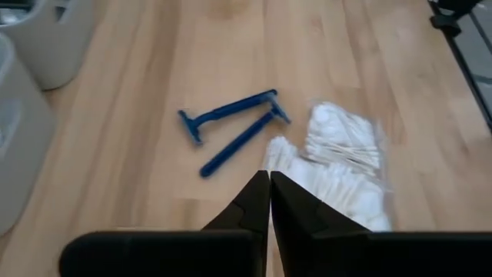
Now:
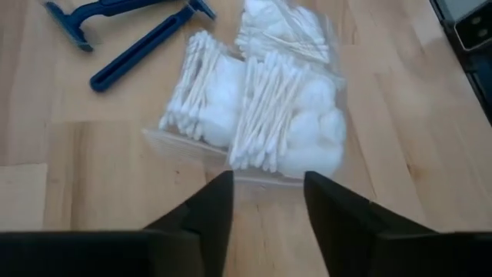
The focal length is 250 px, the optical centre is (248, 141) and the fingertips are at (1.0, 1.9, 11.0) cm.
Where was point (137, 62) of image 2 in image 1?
[231, 156]
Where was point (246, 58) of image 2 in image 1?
[313, 161]
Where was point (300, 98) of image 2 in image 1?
[354, 205]
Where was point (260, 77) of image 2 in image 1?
[324, 184]
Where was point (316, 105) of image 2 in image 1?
[366, 212]
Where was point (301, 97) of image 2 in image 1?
[355, 204]
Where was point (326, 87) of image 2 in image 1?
[376, 197]
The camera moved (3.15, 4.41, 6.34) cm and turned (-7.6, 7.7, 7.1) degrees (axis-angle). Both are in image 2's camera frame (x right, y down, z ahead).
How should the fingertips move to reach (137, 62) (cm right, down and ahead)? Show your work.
Same point in image 1: (231, 156)
Lens distortion: small
Without the rotation = (231, 156) rotated by (7.6, -7.7, -7.1) degrees = (197, 127)
Shift in y = 127 - 62 = 65 px
Pixels from centre = 127 - 141 = -14 px
Depth = (focal length * move down - pixels from centre * move ahead) / shift = (250 * 4.41 - (-14) * 6.34) / 65 = (1102.5 - (-88.76)) / 65 = 1191.26 / 65 = 18.3 cm
Right of the camera = (x - centre x) * depth / focal length = (137 - 248) * 18.3 / 250 = -8.1 cm
Down from the camera = (y - centre y) * depth / focal length = (62 - 141) * 18.3 / 250 = -5.8 cm
From the fingertips = (right, down, depth) - fingertips = (-8.1, -5.8, 18.3) - (1.0, 1.9, 11.0) = (-9.1, -7.7, 7.3) cm
Between the fingers? no
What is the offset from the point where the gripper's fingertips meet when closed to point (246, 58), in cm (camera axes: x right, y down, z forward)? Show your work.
Same point in image 1: (313, 161)
Lens distortion: small
Without the rotation = (313, 161) rotated by (7.6, -7.7, -7.1) degrees = (278, 122)
Shift in y = 122 - 58 = 64 px
Pixels from centre = 122 - 141 = -19 px
Depth = (focal length * move down - pixels from centre * move ahead) / shift = (250 * 4.41 - (-19) * 6.34) / 64 = (1102.5 - (-120.46)) / 64 = 1222.96 / 64 = 19.1 cm
Right of the camera = (x - centre x) * depth / focal length = (246 - 248) * 19.1 / 250 = -0.2 cm
Down from the camera = (y - centre y) * depth / focal length = (58 - 141) * 19.1 / 250 = -6.3 cm
From the fingertips = (right, down, depth) - fingertips = (-0.2, -6.3, 19.1) - (1.0, 1.9, 11.0) = (-1.2, -8.2, 8.1) cm
Between the fingers? no
